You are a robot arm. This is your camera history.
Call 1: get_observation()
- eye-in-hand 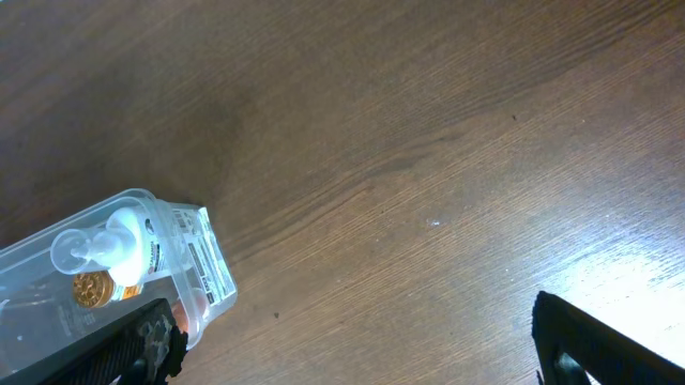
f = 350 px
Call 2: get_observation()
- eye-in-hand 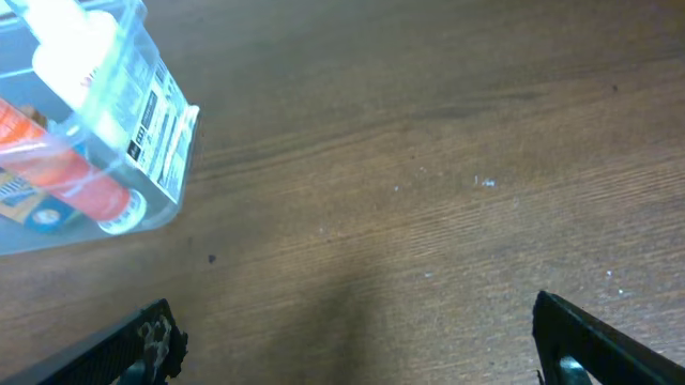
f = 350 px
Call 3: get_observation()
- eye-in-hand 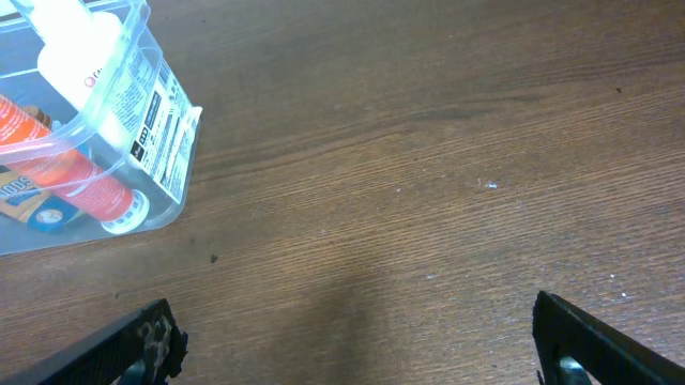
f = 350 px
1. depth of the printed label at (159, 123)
22.3 cm
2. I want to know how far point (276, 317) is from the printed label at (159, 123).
14.3 cm
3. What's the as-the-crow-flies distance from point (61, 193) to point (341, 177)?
16.6 cm
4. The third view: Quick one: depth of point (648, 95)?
23.6 cm
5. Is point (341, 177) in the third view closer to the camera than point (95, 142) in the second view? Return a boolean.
false
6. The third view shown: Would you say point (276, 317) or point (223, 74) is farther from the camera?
point (223, 74)
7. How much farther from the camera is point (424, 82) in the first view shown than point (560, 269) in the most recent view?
15.3 cm
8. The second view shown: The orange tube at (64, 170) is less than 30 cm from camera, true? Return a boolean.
true
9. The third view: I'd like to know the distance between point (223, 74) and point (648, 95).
34.2 cm
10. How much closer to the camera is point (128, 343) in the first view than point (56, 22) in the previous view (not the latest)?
11.7 cm
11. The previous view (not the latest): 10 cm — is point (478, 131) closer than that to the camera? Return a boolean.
false
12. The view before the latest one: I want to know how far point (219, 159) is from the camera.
27.2 cm
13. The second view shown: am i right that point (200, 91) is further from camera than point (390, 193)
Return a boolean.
true
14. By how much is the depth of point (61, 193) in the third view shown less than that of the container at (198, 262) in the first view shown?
10.6 cm
